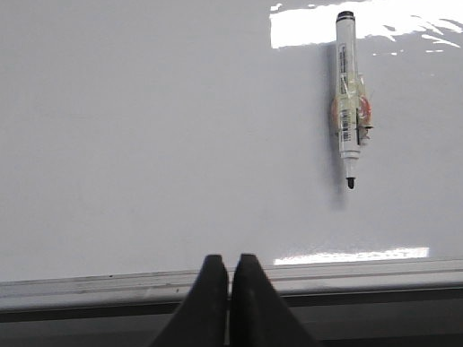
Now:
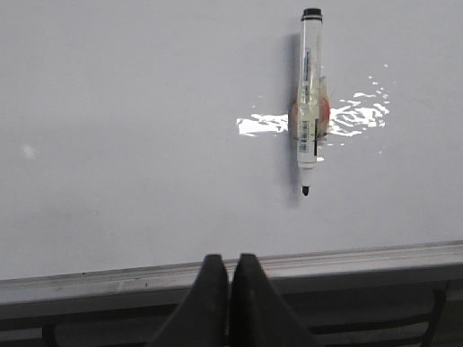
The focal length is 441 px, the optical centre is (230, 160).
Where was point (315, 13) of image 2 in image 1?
[348, 14]
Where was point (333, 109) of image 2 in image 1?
[373, 111]
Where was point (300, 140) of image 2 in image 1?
[341, 130]
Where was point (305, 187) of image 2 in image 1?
[350, 179]
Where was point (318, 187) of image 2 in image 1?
[364, 188]
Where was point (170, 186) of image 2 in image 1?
[207, 184]
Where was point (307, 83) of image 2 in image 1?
[345, 75]
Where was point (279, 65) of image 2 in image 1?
[316, 71]
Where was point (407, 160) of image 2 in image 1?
[459, 162]
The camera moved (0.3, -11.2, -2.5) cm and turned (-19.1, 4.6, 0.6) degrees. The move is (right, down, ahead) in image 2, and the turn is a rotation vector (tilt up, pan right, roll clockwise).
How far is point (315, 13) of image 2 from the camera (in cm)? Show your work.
Match in image 1: (348, 14)
Lens distortion: small
With the camera's turn undone = (348, 14) rotated by (19.1, -4.6, -0.6) degrees = (327, -173)
Shift in y = -173 − 13 = -186 px
Pixels from centre = -173 − 160 = -333 px
Depth = (focal length × move down − pixels from centre × move ahead) ÷ shift = (441 × (-11.2) − (-333) × (-2.5)) ÷ (-186) = (-4939.2 − 832.5) ÷ (-186) = -5771.7 ÷ (-186) = 31.0 cm
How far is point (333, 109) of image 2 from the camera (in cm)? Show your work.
Match in image 1: (373, 111)
Lens distortion: small
With the camera's turn undone = (373, 111) rotated by (19.1, -4.6, -0.6) degrees = (345, -48)
Shift in y = -48 − 109 = -157 px
Pixels from centre = -48 − 160 = -208 px
Depth = (focal length × move down − pixels from centre × move ahead) ÷ shift = (441 × (-11.2) − (-208) × (-2.5)) ÷ (-157) = (-4939.2 − 520) ÷ (-157) = -5459.2 ÷ (-157) = 34.8 cm
